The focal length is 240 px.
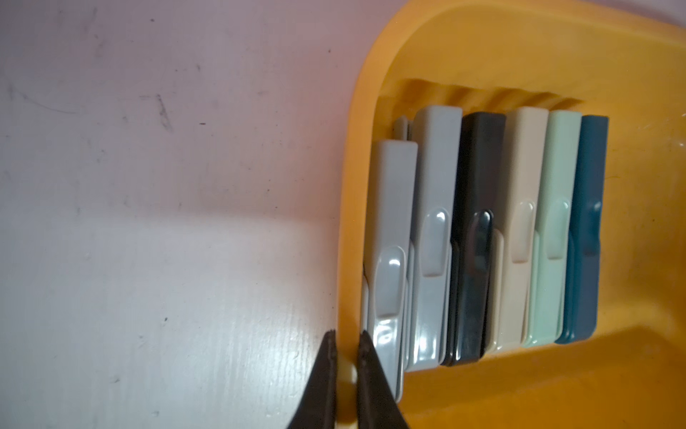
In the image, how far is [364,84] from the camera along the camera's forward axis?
75 millimetres

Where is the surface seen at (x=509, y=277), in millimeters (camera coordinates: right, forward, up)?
(98, 142, -37)

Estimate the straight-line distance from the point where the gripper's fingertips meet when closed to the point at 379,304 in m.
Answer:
0.032

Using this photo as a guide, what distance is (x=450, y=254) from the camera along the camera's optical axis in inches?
5.28

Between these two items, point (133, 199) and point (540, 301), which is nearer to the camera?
point (133, 199)

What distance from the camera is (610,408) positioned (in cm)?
18.8

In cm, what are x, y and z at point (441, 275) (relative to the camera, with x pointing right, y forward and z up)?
(5.3, 13.1, -3.4)

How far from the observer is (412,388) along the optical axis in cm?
17.4

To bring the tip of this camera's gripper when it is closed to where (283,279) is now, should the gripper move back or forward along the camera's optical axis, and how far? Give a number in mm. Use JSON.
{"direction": "forward", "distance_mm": 48}

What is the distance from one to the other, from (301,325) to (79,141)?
5.63 inches

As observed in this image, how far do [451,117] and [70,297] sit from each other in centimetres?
20.7

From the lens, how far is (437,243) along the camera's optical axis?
128mm

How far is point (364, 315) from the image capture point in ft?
0.396

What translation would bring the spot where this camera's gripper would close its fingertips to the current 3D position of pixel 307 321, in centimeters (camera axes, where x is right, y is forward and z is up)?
(-2.3, 5.5, -1.5)

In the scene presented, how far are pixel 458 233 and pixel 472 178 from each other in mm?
30

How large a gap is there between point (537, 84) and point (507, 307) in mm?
122

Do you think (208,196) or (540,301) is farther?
(540,301)

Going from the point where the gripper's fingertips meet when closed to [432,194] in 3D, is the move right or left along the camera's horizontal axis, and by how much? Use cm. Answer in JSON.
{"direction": "right", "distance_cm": 4.6}

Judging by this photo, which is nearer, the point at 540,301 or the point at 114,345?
the point at 114,345

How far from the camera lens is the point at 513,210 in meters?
0.137

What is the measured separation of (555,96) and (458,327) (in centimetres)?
14.6

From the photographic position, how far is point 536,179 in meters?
0.138

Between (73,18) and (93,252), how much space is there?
3.97 inches

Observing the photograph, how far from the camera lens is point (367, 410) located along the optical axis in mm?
60

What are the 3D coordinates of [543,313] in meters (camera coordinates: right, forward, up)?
(0.126, 0.151, -0.061)
